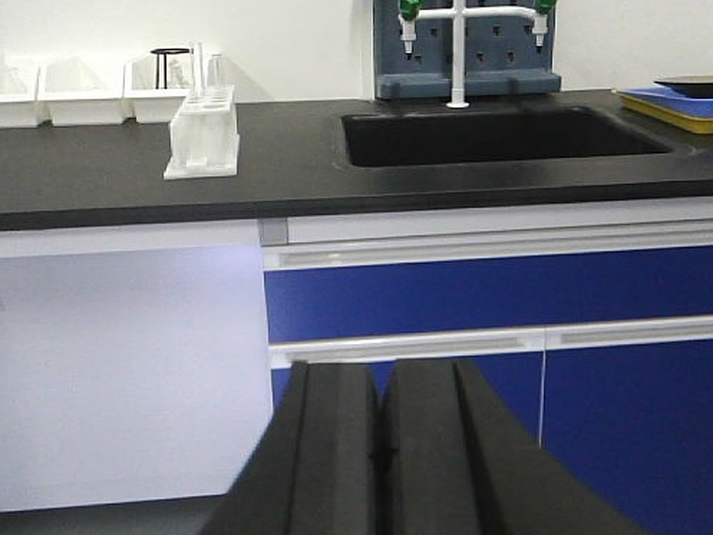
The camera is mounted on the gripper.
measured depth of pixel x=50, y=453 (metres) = 1.41
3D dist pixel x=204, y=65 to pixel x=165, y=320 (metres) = 0.49
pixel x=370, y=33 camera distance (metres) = 1.53
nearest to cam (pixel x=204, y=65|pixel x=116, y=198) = pixel x=116, y=198
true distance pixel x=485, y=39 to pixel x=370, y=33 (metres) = 0.25
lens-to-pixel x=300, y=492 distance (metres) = 0.08
